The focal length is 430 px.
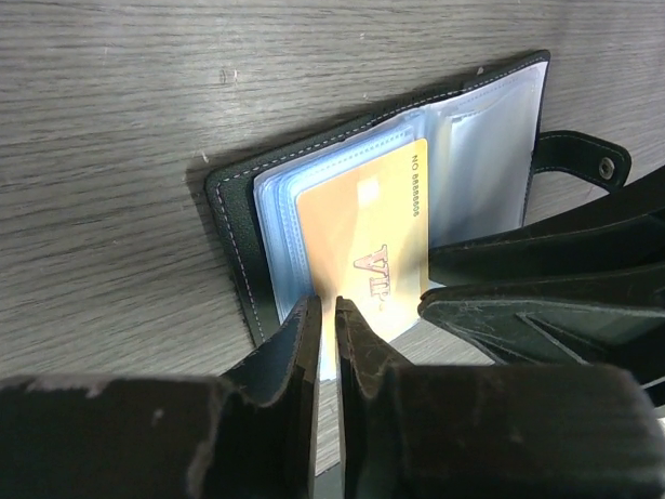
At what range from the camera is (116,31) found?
3.71 inches

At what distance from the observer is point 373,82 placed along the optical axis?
13.9 cm

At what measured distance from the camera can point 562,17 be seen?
0.599 feet

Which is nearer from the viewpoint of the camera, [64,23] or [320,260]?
[64,23]

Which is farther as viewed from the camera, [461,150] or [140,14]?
[461,150]

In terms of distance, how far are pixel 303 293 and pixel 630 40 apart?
225 millimetres

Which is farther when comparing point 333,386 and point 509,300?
point 333,386

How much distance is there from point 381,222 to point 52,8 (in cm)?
10.7

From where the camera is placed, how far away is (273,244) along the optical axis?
13.2 centimetres

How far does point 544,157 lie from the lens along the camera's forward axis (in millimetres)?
206

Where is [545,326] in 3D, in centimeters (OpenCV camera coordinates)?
(7.9, 2.8, 15.6)

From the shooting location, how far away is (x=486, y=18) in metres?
0.157

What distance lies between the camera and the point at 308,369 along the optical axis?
0.288 ft

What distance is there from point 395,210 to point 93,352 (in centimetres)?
10.7

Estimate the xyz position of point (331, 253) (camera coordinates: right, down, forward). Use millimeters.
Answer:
(0, 1, 146)

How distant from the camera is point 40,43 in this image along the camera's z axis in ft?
0.288

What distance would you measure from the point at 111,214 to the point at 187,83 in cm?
3.9
